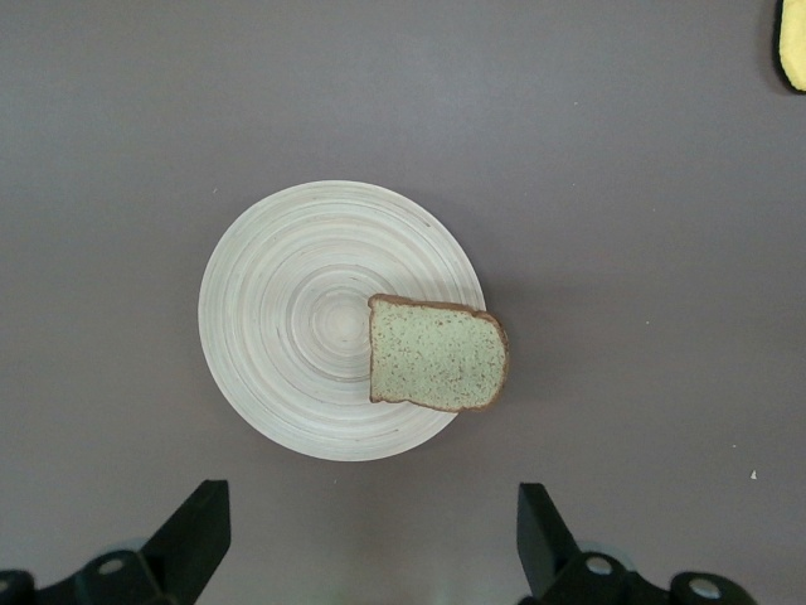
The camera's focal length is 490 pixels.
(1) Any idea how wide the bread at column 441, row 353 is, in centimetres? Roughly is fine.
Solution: 14 centimetres
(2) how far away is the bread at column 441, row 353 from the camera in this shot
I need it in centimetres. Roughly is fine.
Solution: 48 centimetres
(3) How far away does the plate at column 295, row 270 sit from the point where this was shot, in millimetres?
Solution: 509 millimetres
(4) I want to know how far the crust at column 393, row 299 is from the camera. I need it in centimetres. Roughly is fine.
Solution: 50 centimetres
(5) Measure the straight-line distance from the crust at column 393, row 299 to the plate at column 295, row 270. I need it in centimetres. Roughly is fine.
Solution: 11 centimetres
